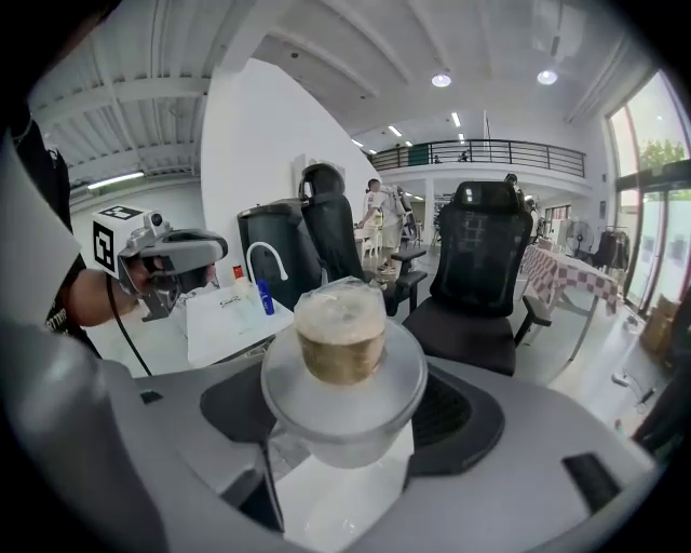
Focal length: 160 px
far object point (424,164) vs point (265,227): point (424,164)
far object point (324,180) vs point (392,127): point (392,127)
far object point (274,163) vs point (239,237): point (274,163)
point (431,203) depth value: 4.83m
straight-line distance point (431,203) to point (239,237): 5.59m
measured distance point (265,227) to point (274,163): 1.61m
